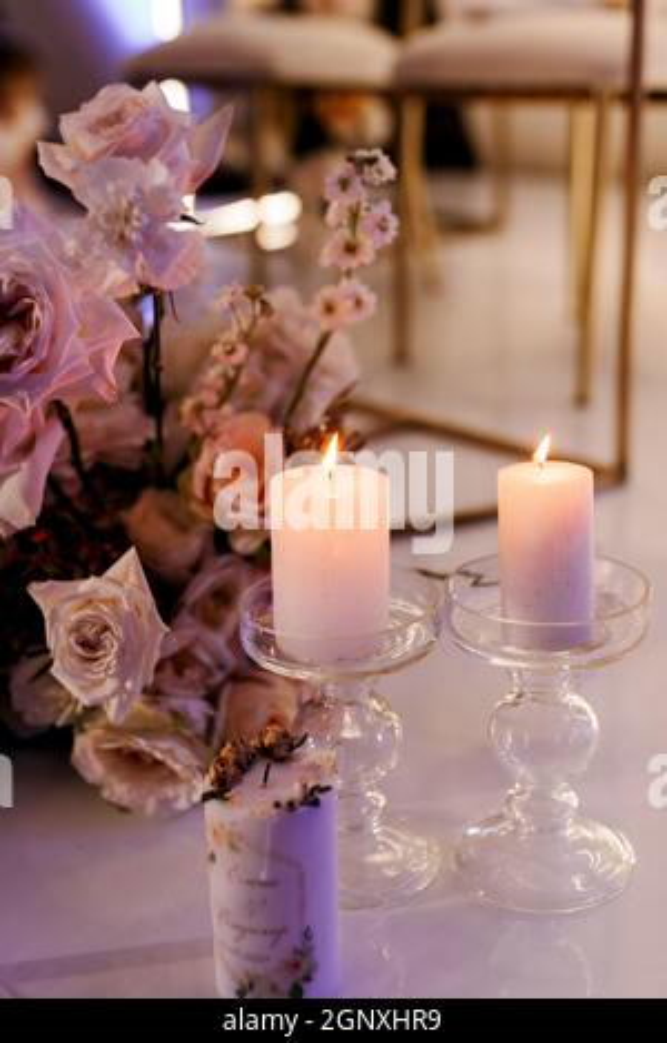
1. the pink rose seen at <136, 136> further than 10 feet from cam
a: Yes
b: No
b: No
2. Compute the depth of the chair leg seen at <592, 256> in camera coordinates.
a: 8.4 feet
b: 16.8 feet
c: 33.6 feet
a: 8.4 feet
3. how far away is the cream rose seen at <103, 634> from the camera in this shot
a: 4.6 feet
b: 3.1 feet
a: 4.6 feet
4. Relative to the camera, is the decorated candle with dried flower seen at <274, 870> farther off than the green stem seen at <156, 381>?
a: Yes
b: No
b: No
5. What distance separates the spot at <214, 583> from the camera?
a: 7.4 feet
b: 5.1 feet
b: 5.1 feet
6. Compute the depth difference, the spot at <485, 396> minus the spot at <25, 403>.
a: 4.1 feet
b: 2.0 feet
a: 4.1 feet
